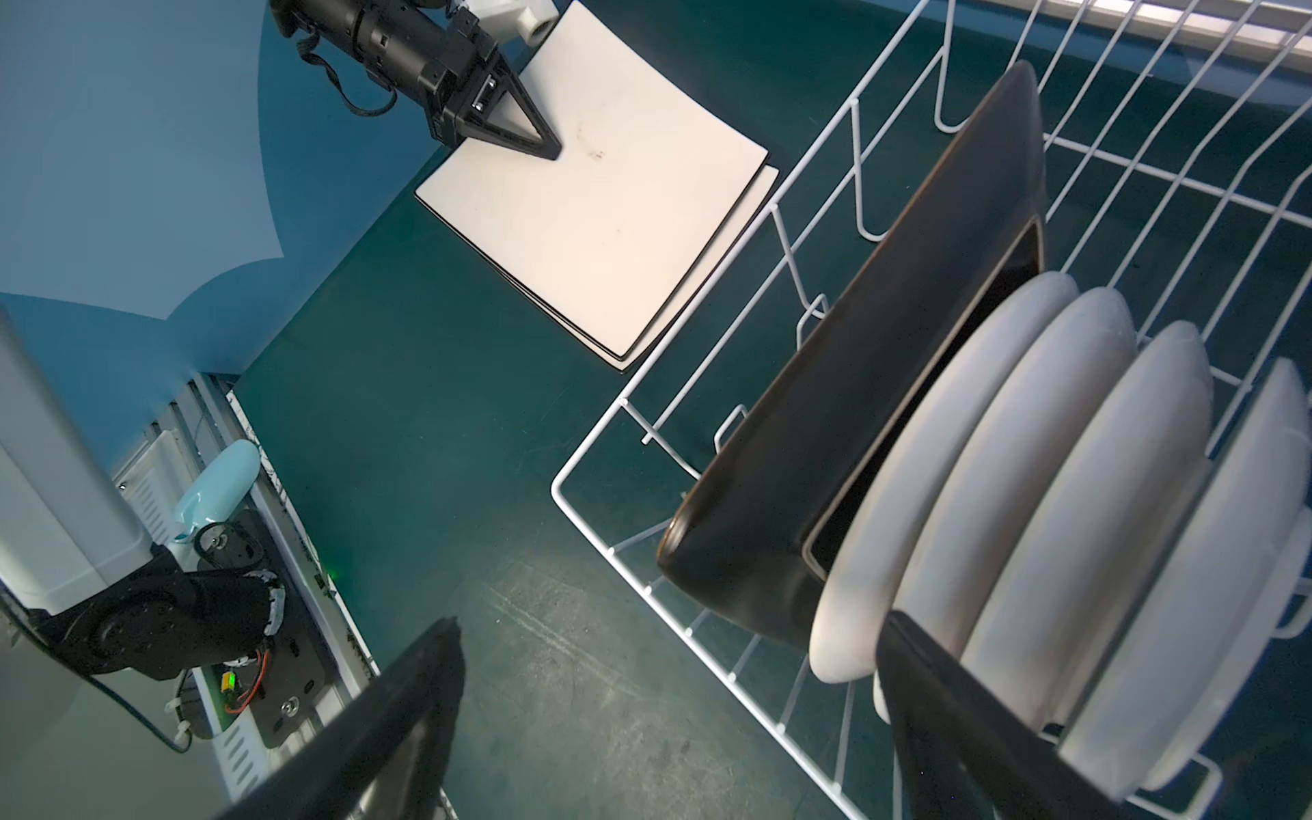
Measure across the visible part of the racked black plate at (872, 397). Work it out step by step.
Physical span ~ 19.5 cm
Edge pixels: (719, 615), (1039, 105)
Span in the image = sqrt((1039 - 719)**2 + (615 - 105)**2) = 602 px
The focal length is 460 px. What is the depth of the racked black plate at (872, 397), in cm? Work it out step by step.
Depth = focal length * physical span / span in the image = 460 * 19.5 / 602 = 14.9 cm
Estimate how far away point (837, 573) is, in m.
0.156
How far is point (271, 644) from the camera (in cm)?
39.6
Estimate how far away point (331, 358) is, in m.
0.507
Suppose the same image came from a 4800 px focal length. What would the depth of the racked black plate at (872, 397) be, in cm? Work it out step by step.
Depth = focal length * physical span / span in the image = 4800 * 19.5 / 602 = 155.5 cm
